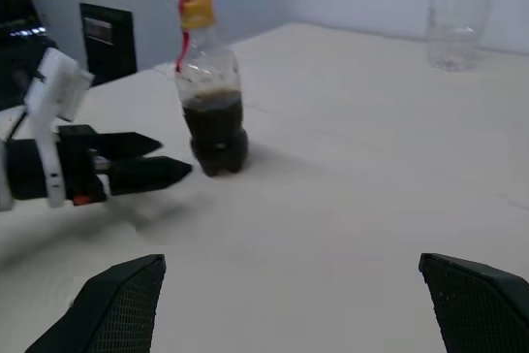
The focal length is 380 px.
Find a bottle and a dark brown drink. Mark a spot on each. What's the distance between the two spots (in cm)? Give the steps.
Bottle: at (206, 67), depth ≈ 32.7 cm
Dark brown drink: at (213, 113), depth ≈ 34.3 cm
Offset across the image ≈ 3.6 cm
Depth offset = 34.3 - 32.7 = 1.6 cm
Distance = √(offset across the image² + depth offset²) = √(3.6² + 1.6²) = 3.9 cm
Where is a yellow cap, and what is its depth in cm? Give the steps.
Pixel: (192, 16)
Edge pixels: (180, 13), (213, 13)
Apparent span = 213 - 180 = 33 px
Real span ≈ 2.7 cm
Distance = focal length · real span / apparent span = 380 · 2.7 / 33 = 31.1 cm
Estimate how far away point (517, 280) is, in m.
0.075
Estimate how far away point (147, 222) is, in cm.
32.5
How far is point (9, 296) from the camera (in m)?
0.276
